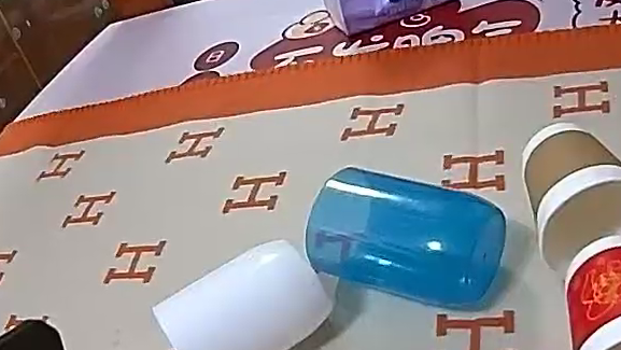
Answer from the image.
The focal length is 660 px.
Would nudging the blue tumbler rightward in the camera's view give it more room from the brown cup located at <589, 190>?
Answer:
no
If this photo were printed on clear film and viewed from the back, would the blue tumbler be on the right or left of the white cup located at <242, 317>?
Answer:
left
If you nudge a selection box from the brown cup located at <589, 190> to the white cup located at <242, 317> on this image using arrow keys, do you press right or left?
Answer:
left
